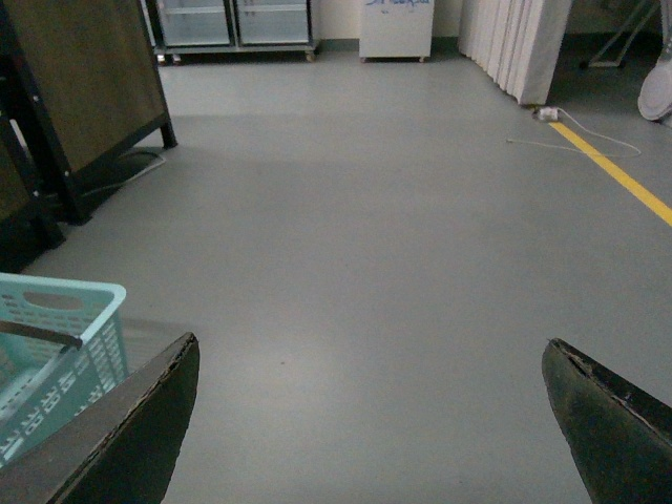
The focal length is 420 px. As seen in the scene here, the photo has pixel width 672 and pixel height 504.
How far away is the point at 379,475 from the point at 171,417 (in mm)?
585

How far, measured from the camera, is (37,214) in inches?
41.49

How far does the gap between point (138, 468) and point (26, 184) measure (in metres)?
1.212

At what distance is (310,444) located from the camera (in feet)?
2.074

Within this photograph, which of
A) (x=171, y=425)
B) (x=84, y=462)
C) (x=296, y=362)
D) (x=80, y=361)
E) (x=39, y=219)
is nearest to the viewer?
(x=84, y=462)

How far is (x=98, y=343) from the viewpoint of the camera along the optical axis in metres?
0.587

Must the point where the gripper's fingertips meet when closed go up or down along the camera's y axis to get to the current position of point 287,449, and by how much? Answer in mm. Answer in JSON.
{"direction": "down", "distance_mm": 267}

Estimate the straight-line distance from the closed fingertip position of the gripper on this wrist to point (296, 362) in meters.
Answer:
0.690

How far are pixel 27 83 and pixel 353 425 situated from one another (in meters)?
1.087

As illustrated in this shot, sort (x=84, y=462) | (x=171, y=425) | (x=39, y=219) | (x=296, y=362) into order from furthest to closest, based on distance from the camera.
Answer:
(x=39, y=219)
(x=296, y=362)
(x=171, y=425)
(x=84, y=462)

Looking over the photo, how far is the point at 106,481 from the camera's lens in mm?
66

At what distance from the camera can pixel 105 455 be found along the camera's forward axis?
0.065 meters

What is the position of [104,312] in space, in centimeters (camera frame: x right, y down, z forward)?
(-33.0, 7.8, 59.1)

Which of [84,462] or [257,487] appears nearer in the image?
[84,462]

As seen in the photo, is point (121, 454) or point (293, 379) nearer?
point (121, 454)

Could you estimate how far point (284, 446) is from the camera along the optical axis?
62.9 cm

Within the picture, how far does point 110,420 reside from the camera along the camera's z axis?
0.227 feet

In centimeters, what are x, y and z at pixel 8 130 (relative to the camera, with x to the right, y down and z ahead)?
(-76.7, -29.7, 97.0)

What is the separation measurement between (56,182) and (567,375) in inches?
52.80

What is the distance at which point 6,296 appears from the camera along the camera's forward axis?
0.646 meters

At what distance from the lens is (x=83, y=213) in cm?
120.4

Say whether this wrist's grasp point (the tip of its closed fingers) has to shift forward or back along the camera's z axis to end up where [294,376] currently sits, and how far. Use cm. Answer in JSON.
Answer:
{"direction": "forward", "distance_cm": 63.8}

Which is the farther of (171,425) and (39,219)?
(39,219)

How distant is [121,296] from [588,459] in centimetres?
65.1

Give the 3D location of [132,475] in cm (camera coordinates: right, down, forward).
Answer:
(-3.6, 3.8, 7.3)

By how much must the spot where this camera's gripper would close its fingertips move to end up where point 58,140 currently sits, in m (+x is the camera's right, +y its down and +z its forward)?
(-0.743, -0.332, 0.994)
